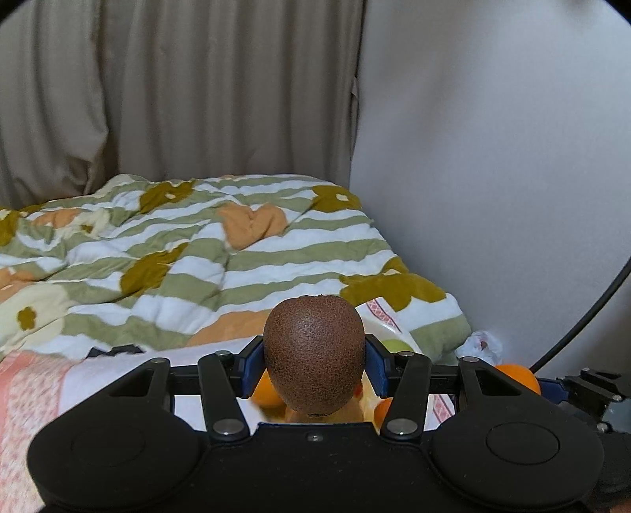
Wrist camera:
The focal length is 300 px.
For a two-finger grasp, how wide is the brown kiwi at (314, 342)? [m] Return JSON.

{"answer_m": 0.045}

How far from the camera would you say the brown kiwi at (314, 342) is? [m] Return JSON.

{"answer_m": 0.121}

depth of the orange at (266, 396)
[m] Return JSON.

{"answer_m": 0.244}

